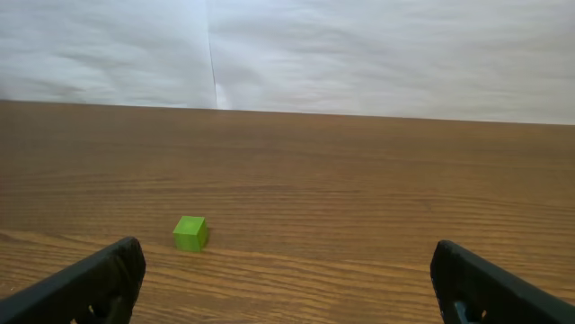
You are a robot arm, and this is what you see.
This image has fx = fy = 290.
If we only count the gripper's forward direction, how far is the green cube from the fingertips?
14.0 cm
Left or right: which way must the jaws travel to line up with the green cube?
left
